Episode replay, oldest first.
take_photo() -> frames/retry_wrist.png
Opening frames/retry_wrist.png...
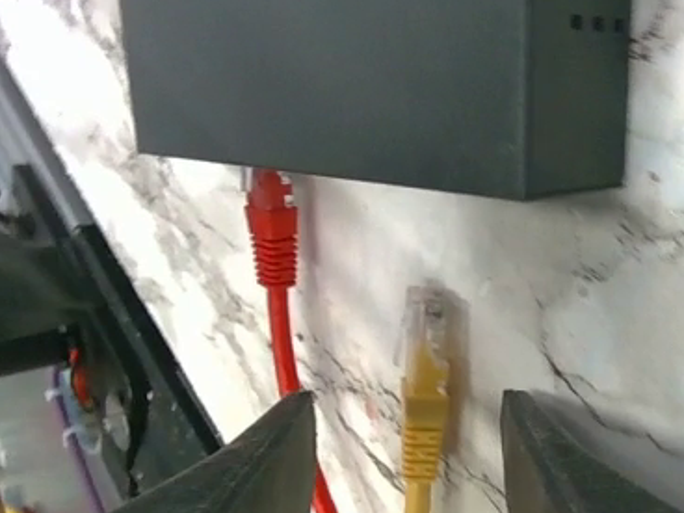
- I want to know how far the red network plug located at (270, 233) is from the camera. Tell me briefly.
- 0.193 metres from the camera.
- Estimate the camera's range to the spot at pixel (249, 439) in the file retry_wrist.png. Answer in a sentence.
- I'd say 0.115 metres.
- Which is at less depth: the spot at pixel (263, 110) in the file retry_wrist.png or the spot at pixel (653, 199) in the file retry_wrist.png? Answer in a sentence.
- The spot at pixel (653, 199) in the file retry_wrist.png is closer.
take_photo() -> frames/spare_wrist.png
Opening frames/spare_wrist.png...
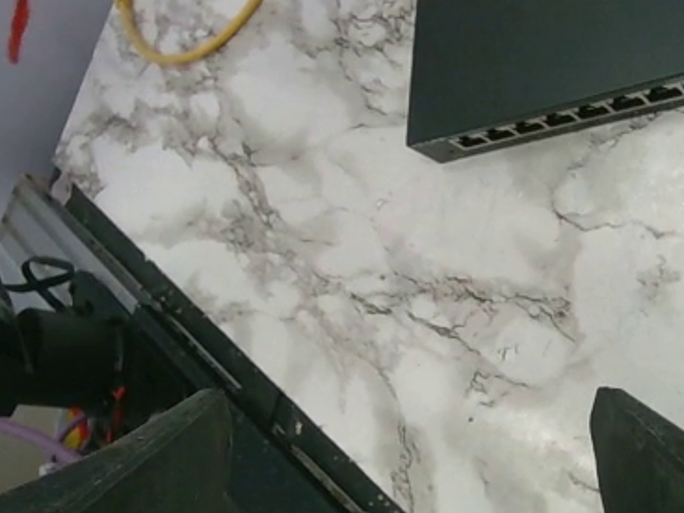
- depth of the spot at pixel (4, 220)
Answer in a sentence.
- The depth is 0.742 metres.
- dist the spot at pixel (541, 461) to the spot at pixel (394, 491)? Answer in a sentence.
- I'd say 0.078 metres.
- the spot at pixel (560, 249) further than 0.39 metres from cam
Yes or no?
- No.
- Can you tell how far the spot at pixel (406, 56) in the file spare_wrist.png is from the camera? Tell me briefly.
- Around 0.383 metres.
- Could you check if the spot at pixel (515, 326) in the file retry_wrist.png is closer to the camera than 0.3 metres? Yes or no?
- Yes.
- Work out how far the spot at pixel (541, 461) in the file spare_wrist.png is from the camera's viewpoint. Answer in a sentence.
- The spot at pixel (541, 461) in the file spare_wrist.png sits about 0.274 metres away.
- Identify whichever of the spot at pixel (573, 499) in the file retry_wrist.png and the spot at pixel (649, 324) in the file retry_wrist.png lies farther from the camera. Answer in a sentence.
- The more distant is the spot at pixel (649, 324) in the file retry_wrist.png.
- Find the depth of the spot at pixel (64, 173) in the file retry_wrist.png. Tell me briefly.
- About 0.425 metres.
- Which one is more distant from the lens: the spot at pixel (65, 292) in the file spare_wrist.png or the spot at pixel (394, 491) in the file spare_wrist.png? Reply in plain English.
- The spot at pixel (65, 292) in the file spare_wrist.png, by depth.
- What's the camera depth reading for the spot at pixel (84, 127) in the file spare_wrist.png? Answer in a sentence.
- That's 0.657 metres.
